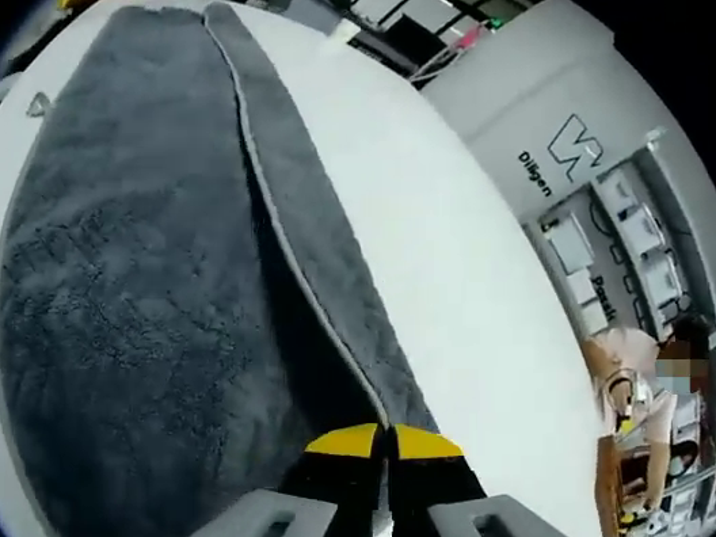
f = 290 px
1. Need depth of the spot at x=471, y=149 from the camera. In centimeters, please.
The spot at x=471, y=149 sits about 244.2 cm away.
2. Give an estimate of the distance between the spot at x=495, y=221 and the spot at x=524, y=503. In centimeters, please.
Looks like 57.7 cm.
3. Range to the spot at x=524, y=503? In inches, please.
About 7.7 in.
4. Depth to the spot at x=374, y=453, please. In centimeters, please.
8.1 cm from the camera.
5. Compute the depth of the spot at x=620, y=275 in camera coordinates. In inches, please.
Its depth is about 67.2 in.
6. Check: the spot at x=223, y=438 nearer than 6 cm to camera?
no
